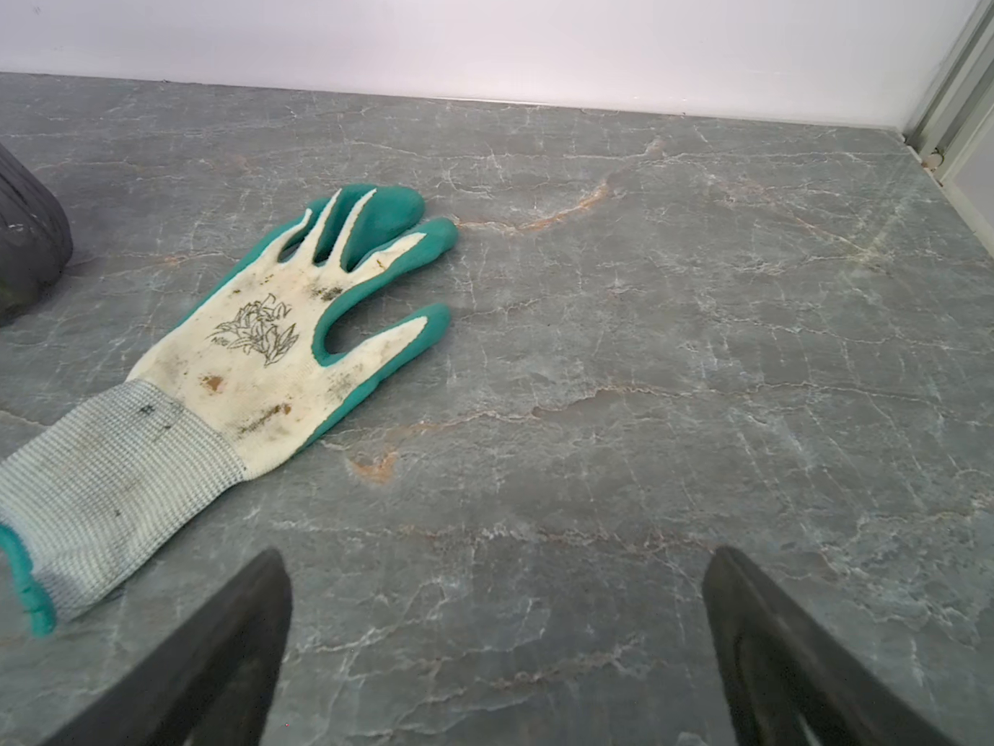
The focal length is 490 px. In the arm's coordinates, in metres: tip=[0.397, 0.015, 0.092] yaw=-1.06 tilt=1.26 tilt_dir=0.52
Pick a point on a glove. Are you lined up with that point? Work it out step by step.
Glove: at (247, 350)
Spot straight below the gripper: (504, 676)
Offset right in the picture ≈ -0.110 m
Offset up in the picture ≈ 0.105 m
Picture right, in the arm's axes = (cos(yaw), sin(yaw)) = (cos(-1.06), sin(-1.06)) = (0.489, -0.872)
Picture up, in the arm's axes = (-sin(yaw), cos(yaw)) = (0.872, 0.489)
Move = offset right · picture right + offset up · picture up = -0.110 · (0.489, -0.872) + 0.105 · (0.872, 0.489) = (0.038, 0.147) m
Goal = tip + move = (0.397, 0.015) + (0.038, 0.147) = (0.435, 0.162) m
Length of the move = √(0.038² + 0.147²) = 0.152 m
Lined up (within 0.02 m)? 0.152 ≥ 0.02, so no
